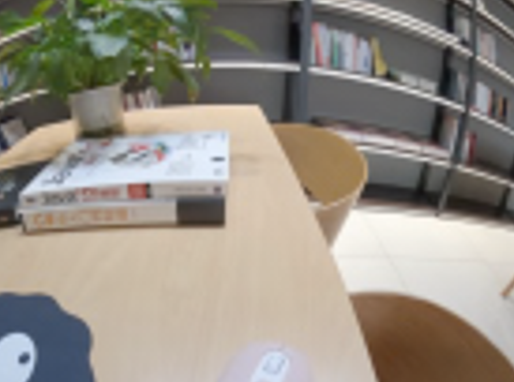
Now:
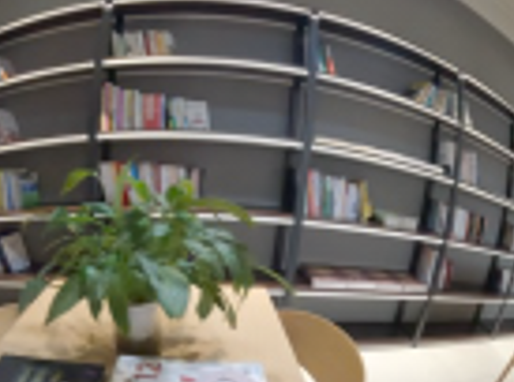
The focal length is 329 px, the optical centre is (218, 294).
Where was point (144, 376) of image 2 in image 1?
[91, 150]
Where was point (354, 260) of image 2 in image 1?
[371, 118]
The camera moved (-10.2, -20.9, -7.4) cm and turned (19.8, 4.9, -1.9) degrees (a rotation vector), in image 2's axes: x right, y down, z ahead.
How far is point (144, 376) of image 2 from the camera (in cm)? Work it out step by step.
Match in image 1: (91, 150)
Lens distortion: too large to triangulate
Depth ~ 54.6 cm
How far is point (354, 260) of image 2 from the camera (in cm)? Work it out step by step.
Match in image 1: (371, 118)
Lens distortion: too large to triangulate
Depth ~ 222.7 cm
